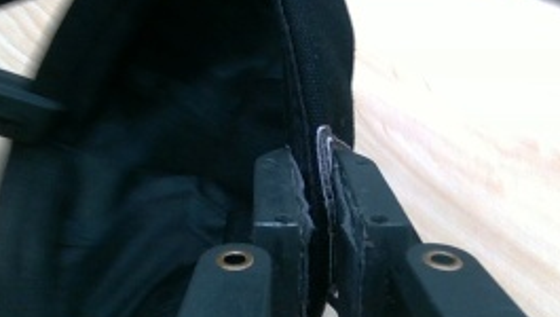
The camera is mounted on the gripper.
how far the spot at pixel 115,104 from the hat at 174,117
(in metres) 0.032 metres
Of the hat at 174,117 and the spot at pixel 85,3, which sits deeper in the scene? the hat at 174,117
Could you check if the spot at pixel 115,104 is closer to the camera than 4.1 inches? no
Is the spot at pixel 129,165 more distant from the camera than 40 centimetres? no
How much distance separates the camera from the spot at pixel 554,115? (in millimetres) 295 millimetres
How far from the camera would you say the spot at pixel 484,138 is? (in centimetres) 28.0 centimetres
